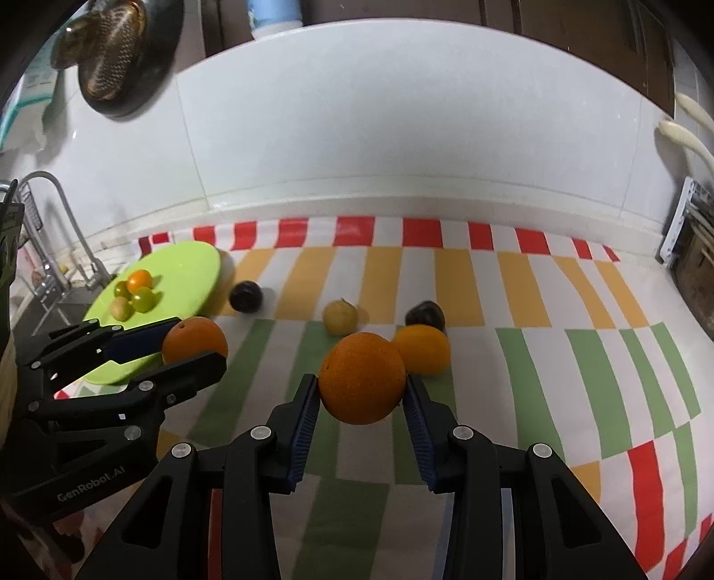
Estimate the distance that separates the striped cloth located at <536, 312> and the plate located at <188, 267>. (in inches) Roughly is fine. About 14 inches apart.
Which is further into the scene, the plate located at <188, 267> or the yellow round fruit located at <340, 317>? Looks like the plate.
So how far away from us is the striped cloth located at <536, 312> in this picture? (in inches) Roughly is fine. Looks like 8 inches.
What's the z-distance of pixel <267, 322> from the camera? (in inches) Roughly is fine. About 9 inches.
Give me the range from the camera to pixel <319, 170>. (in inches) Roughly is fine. I'd estimate 11 inches.
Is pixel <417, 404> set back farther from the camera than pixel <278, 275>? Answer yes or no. No.
